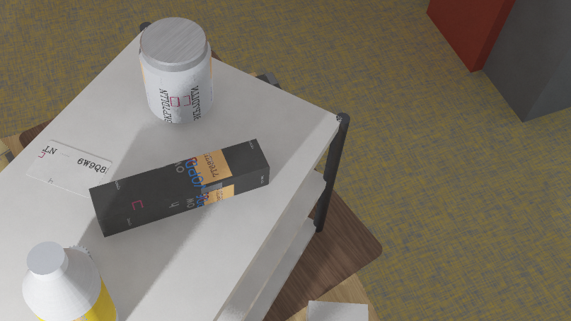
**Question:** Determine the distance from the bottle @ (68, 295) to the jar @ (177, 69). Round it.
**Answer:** ~29 cm

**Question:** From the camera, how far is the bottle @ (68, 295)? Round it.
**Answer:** ~52 cm

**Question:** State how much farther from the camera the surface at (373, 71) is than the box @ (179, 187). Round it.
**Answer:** ~151 cm

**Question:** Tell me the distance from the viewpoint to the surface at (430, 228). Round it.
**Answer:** ~185 cm

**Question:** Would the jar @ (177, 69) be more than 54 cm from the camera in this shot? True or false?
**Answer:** true

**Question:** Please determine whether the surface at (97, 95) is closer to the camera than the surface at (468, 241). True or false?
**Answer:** true

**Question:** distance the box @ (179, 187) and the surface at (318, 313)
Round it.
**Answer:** ~36 cm

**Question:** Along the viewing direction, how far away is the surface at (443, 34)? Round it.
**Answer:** ~231 cm

